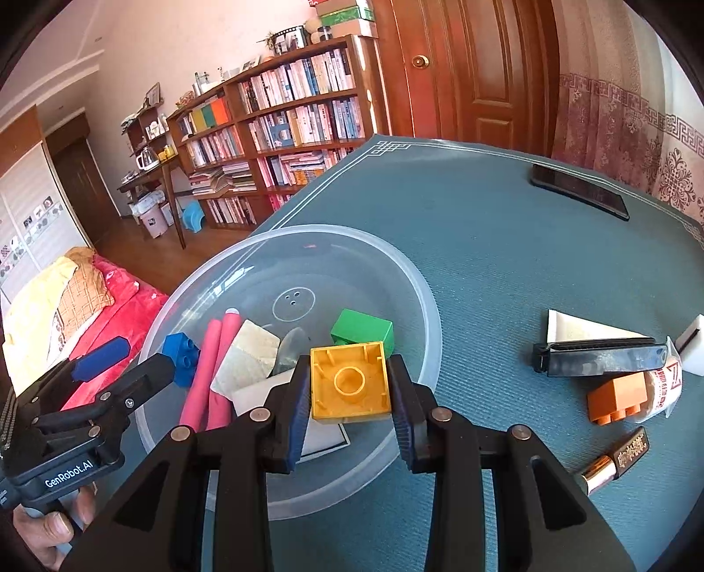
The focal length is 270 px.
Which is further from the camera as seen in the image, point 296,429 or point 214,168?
point 214,168

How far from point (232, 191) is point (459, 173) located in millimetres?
1725

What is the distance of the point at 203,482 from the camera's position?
57 mm

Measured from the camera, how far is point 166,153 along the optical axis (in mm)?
1786

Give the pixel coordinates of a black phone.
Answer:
[579, 196]

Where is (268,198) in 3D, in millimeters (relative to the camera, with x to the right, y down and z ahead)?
(-503, -606, 1603)

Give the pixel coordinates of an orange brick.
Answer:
(616, 398)

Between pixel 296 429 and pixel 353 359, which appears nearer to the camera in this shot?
pixel 296 429

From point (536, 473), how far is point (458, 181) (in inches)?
13.60

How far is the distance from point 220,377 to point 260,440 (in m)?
0.098

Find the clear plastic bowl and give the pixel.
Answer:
(423, 304)

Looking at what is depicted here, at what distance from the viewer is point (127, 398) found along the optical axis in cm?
9.1

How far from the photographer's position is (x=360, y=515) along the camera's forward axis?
10.7cm

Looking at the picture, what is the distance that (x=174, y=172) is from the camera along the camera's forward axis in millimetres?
1856

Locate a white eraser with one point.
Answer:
(693,343)

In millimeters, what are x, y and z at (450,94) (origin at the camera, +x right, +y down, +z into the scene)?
(442, -854, 867)

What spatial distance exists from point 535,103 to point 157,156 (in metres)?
2.630

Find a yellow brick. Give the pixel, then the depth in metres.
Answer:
(350, 382), 0.110 metres

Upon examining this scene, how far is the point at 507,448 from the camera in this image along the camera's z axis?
5.9 centimetres

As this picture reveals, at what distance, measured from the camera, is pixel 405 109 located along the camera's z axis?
3.365ft

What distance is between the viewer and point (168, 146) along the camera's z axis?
1.790 metres

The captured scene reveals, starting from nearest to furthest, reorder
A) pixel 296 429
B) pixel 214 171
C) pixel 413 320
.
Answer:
pixel 296 429, pixel 413 320, pixel 214 171

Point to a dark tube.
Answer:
[616, 460]
